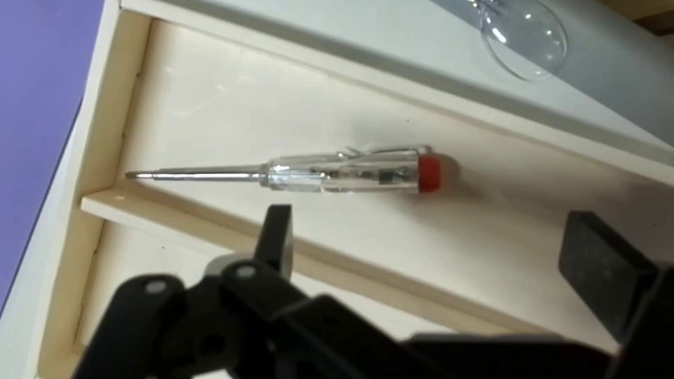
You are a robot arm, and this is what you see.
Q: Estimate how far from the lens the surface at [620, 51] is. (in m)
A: 0.202 m.
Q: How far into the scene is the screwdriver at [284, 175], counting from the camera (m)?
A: 0.218 m.
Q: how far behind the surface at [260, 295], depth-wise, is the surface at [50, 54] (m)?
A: 0.118 m.
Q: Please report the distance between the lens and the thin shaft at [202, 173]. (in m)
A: 0.228 m.
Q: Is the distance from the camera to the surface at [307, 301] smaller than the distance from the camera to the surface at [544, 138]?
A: Yes.
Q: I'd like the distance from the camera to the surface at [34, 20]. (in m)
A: 0.224 m.
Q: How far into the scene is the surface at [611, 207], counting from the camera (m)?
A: 0.210 m.
